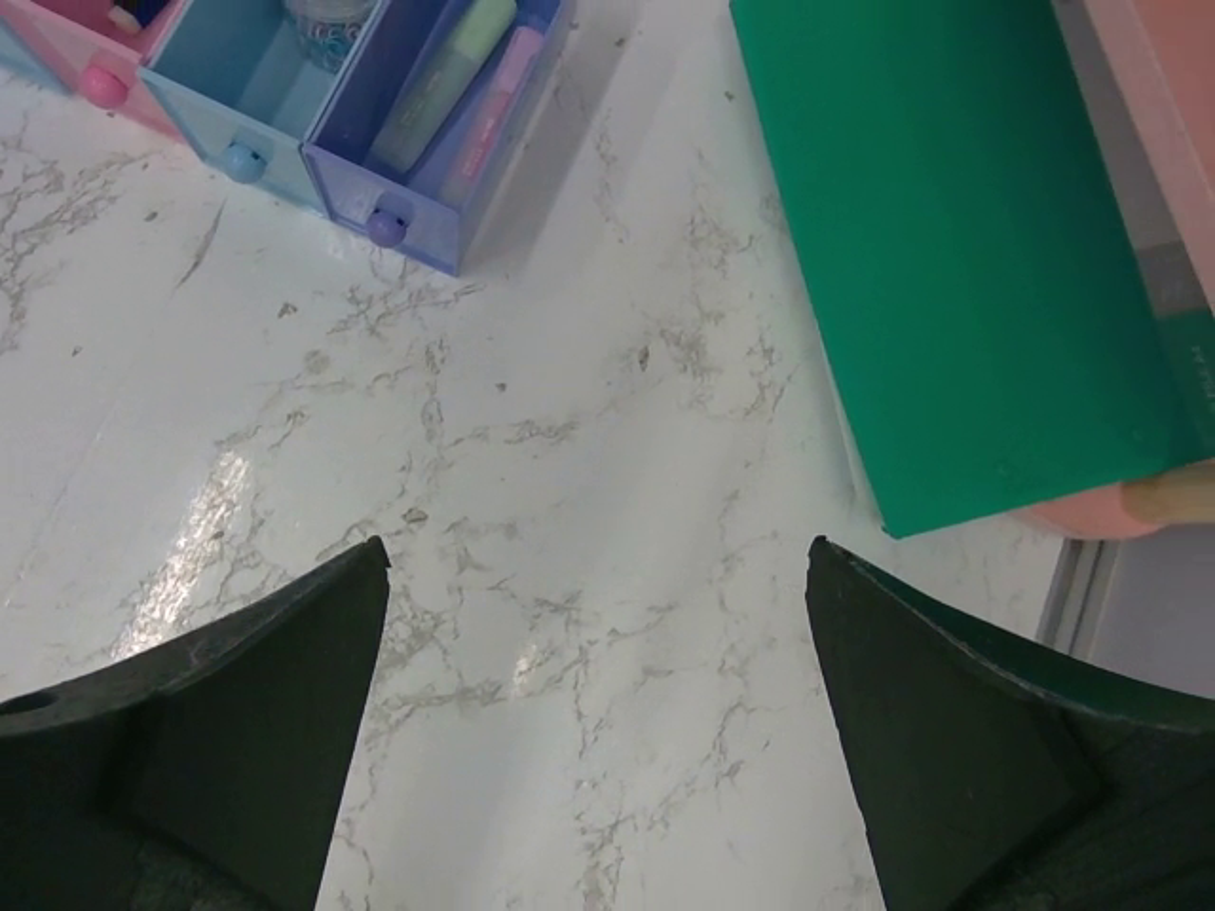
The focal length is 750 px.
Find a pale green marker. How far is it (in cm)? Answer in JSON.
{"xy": [420, 112], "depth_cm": 39.6}
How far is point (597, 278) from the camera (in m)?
0.418
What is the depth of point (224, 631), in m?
0.098
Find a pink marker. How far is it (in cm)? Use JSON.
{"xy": [524, 46], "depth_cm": 40.5}
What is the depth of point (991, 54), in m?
0.432
